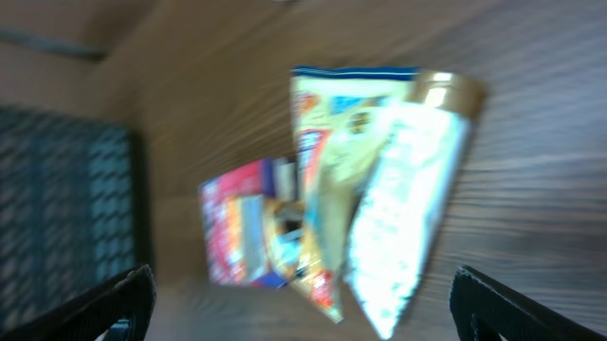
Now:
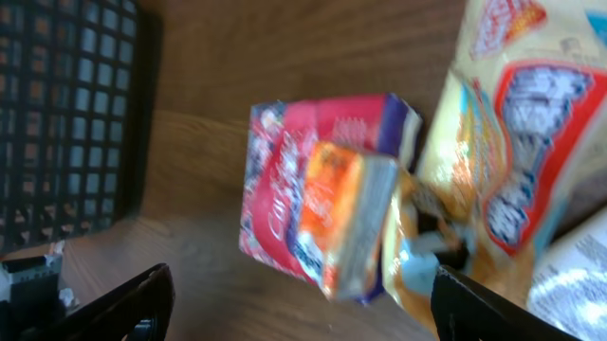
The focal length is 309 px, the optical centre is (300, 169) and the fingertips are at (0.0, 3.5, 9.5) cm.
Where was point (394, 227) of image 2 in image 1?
[273, 233]
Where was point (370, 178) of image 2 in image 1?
[246, 209]
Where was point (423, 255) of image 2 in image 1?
[289, 241]
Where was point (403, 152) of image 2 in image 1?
[282, 188]
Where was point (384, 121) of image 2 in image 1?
[264, 174]
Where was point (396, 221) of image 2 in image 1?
[274, 228]
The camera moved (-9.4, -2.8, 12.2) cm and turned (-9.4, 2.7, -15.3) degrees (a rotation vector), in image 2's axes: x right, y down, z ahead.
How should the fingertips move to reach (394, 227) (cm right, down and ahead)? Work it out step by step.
Same point in image 1: (273, 233)
Lens distortion: small
Without the rotation = (273, 233) rotated by (9.4, -2.7, 15.3) degrees = (250, 171)
Shift in x = 250 - 394 = -144 px
Pixels from centre = 250 - 300 = -50 px
Depth = (focal length * move right - pixels from centre * move ahead) / shift = (309 * (-9.4) - (-50) * 12.2) / (-144) = (-2904.6 - (-610)) / (-144) = -2294.6 / (-144) = 15.9 cm
Right of the camera = (x - centre x) * depth / focal length = (394 - 300) * 15.9 / 309 = 4.8 cm
Down from the camera = (y - centre y) * depth / focal length = (227 - 169) * 15.9 / 309 = 3.0 cm
From the fingertips = (right, down, depth) - fingertips = (4.8, 3.0, 15.9) - (0.0, 3.5, 9.5) = (4.8, -0.5, 6.4) cm
Would closing now pinch that exact spot? no
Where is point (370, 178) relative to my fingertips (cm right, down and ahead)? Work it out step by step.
Same point in image 1: (246, 209)
Lens distortion: small
Without the rotation = (246, 209) rotated by (9.4, -2.7, 15.3) degrees = (229, 141)
Shift in x = 229 - 370 = -141 px
Pixels from centre = 229 - 300 = -71 px
Depth = (focal length * move right - pixels from centre * move ahead) / shift = (309 * (-9.4) - (-71) * 12.2) / (-141) = (-2904.6 - (-866.2)) / (-141) = -2038.4 / (-141) = 14.5 cm
Right of the camera = (x - centre x) * depth / focal length = (370 - 300) * 14.5 / 309 = 3.3 cm
Down from the camera = (y - centre y) * depth / focal length = (178 - 169) * 14.5 / 309 = 0.4 cm
From the fingertips = (right, down, depth) - fingertips = (3.3, 0.4, 14.5) - (0.0, 3.5, 9.5) = (3.3, -3.1, 5.0) cm
Would closing now pinch that exact spot? no
